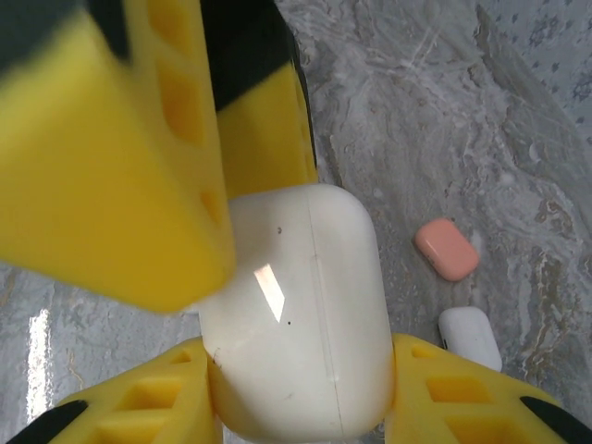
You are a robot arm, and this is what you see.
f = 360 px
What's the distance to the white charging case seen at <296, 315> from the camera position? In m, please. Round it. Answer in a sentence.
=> Relative to the camera, the white charging case seen at <296, 315> sits at a depth of 0.08 meters.
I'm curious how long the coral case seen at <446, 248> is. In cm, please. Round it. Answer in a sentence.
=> Judging from the image, the coral case seen at <446, 248> is about 6 centimeters long.
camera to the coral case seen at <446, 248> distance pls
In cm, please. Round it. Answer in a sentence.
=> The distance between the lens and the coral case seen at <446, 248> is 34 centimeters.
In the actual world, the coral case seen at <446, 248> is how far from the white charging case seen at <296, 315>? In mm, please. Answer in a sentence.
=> Measured point to point, the coral case seen at <446, 248> and the white charging case seen at <296, 315> are 298 millimeters apart.
